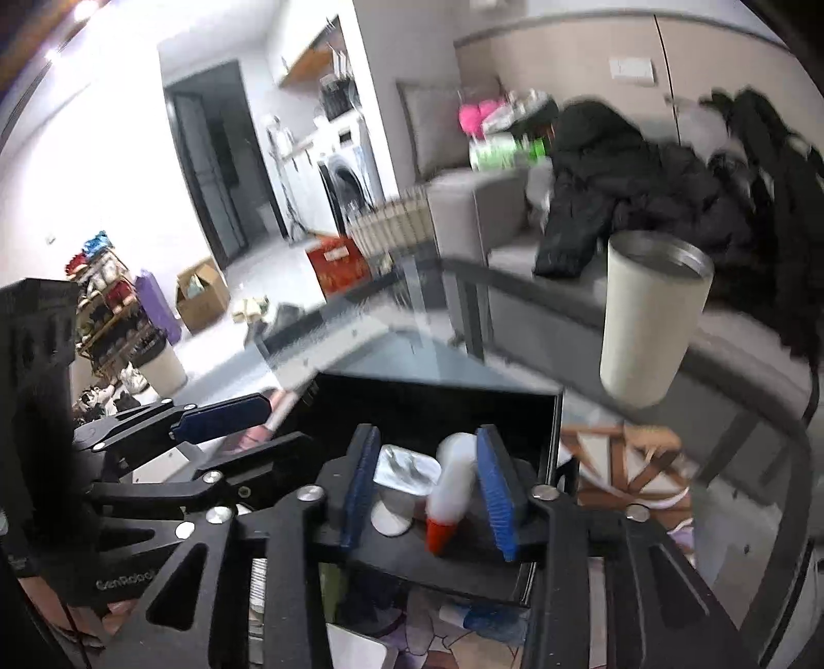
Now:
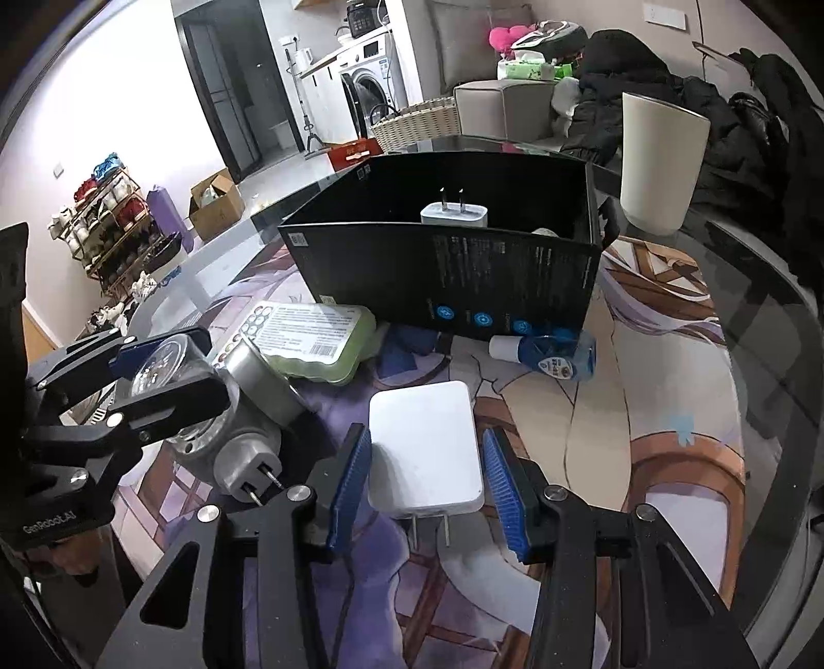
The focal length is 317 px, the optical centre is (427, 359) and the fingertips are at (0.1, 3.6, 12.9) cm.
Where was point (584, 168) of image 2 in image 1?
[554, 401]
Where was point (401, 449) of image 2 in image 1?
out of view
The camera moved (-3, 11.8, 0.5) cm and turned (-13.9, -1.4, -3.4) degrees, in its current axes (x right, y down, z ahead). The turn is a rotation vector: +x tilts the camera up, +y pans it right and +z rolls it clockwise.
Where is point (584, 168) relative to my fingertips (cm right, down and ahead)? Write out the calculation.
Same point in image 1: (554, 401)
Lens distortion: too large to triangulate
Estimated depth ≈ 16.1 cm
Right of the camera ≈ 10.4 cm
Down from the camera ≈ -12.6 cm
From the fingertips = (right, down, depth) - fingertips = (10.4, -12.6, 16.1) - (0.1, 3.6, 12.9) = (10.3, -16.2, 3.2) cm
Between the fingers? no
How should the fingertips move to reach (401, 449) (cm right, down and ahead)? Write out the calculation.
Same point in image 1: out of view, so can't triangulate
Estimated depth ≈ 12.2 cm
Right of the camera = (x - centre x) · depth / focal length = (401 - 427) · 12.2 / 317 = -1.0 cm
Down from the camera = (y - centre y) · depth / focal length = (449 - 359) · 12.2 / 317 = 3.5 cm
From the fingertips = (right, down, depth) - fingertips = (-1.0, 3.5, 12.2) - (0.1, 3.6, 12.9) = (-1.1, -0.1, -0.7) cm
Between the fingers? yes
